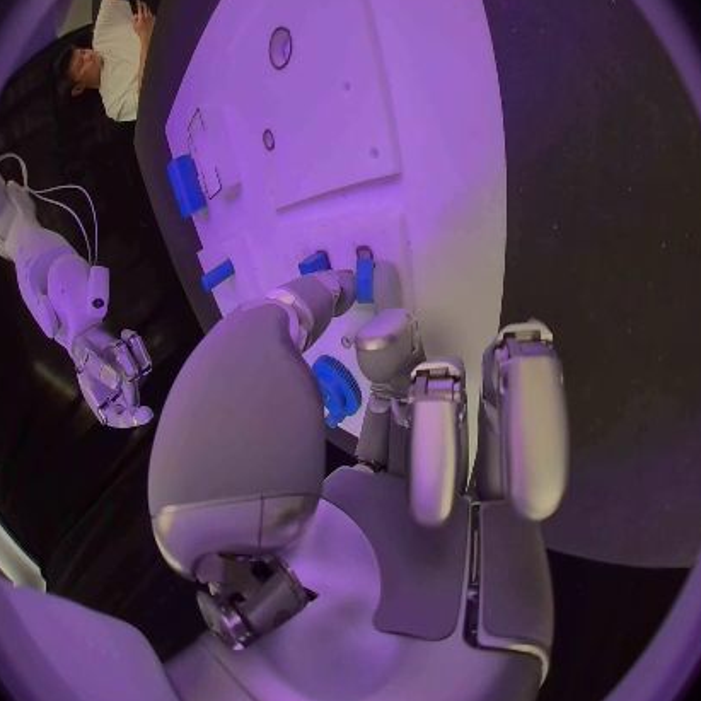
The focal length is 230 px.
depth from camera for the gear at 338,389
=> 9 in
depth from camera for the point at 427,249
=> 5 in
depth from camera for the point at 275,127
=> 5 in
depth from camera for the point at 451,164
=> 3 in
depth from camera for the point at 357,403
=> 9 in
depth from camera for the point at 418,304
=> 6 in
